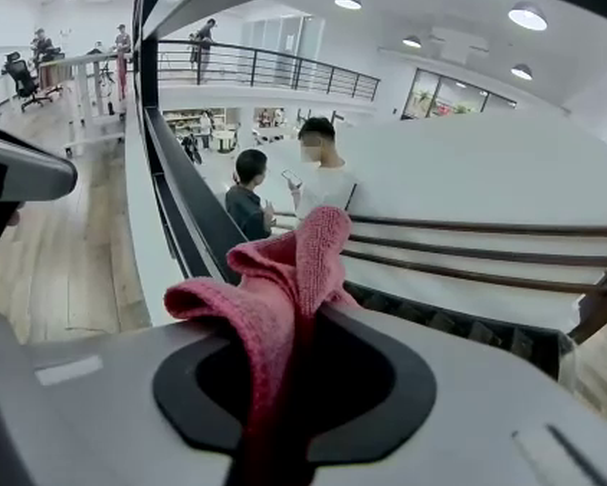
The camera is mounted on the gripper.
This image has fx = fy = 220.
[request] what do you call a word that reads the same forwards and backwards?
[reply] A palindrome
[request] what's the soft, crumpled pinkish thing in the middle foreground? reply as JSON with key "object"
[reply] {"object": "cloth"}
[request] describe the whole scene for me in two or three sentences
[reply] A gripper holds a piece of fabric in the foreground of a bright indoor space with white walls and a wooden floor. Two people stand close together near a staircase, one of them holding a phone. Behind them there is an upper walkway with a railing, plus more people and furniture further back.
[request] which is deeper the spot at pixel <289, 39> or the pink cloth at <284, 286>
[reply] My answer is the spot at pixel <289, 39>.
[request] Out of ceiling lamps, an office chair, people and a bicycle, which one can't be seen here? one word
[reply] Bicycle
